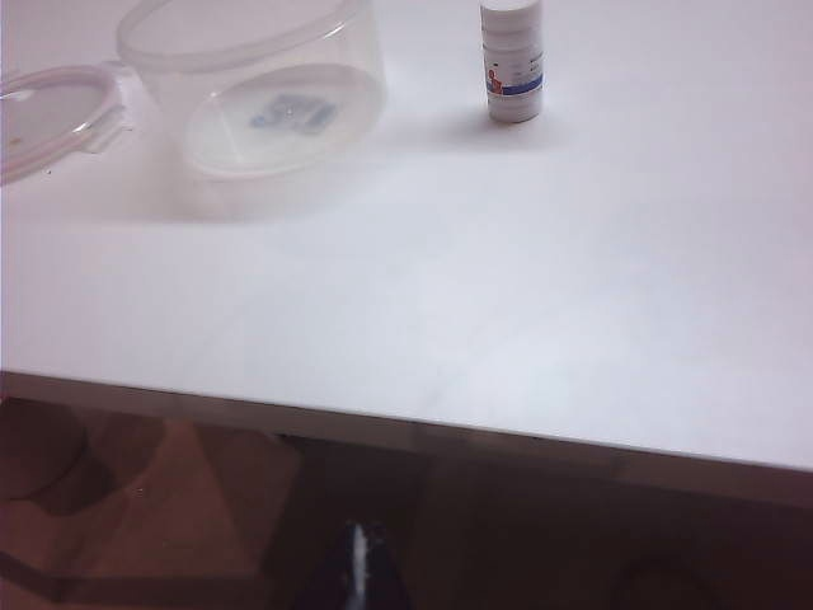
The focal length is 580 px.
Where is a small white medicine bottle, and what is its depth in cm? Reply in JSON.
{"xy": [512, 62], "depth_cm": 31.5}
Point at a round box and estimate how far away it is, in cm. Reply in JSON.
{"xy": [259, 97], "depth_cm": 31.6}
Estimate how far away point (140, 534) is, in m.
1.00
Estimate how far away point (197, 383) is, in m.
0.24
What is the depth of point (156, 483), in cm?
106.2
